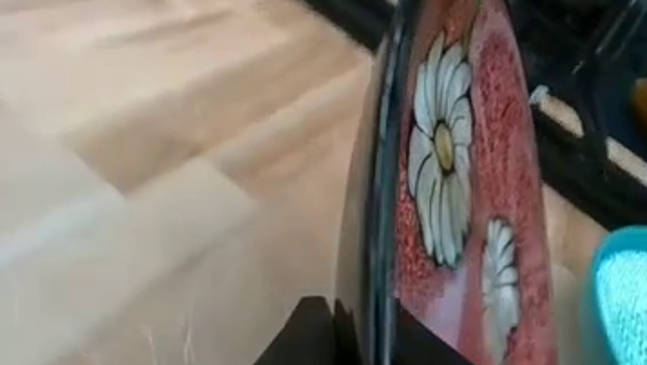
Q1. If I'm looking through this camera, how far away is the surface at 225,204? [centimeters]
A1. ~26.8cm

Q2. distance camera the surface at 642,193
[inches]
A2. ~17.8in

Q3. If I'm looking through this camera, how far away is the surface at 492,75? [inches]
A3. ~6.4in

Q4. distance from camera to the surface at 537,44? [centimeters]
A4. ~43.3cm

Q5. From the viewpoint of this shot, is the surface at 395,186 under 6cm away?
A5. No

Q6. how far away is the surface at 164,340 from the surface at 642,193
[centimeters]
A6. ~38.8cm

